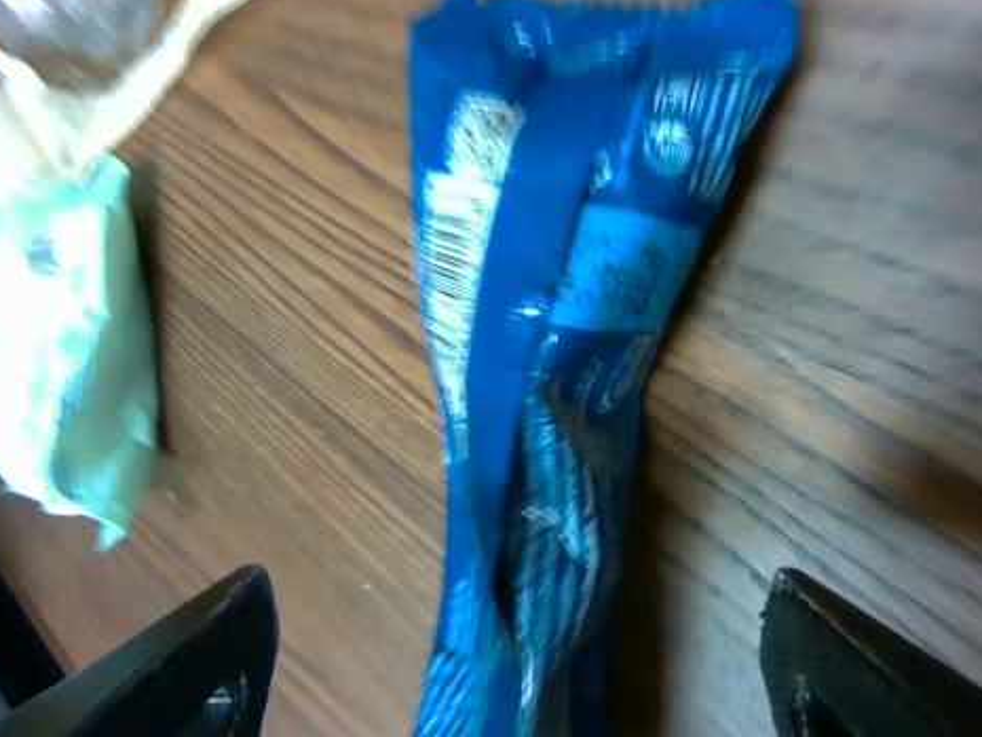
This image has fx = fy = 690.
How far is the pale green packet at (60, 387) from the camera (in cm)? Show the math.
Actual size ≈ 11.3 cm
Endpoints: (30, 185), (80, 513)
Apparent size = √((80 - 30)² + (513 - 185)²) = 332 px
Distance from the camera = focal length × actual size / apparent size = 690 × 11.3 / 332 = 23.5 cm
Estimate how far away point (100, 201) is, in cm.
21.4
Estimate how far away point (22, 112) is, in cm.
23.0
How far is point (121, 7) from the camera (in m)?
0.182
